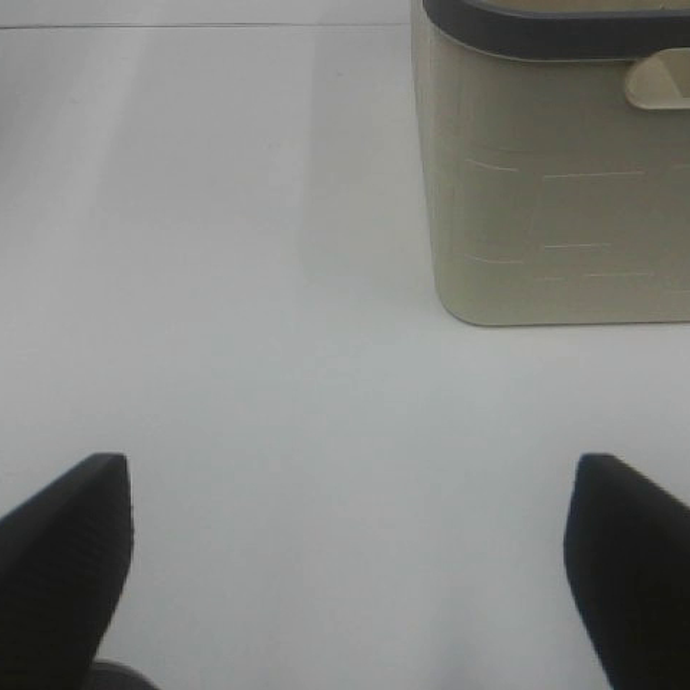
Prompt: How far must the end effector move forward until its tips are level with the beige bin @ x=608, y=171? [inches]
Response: 8.1 inches forward.

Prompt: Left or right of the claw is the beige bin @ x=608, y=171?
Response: Right, judging by the image.

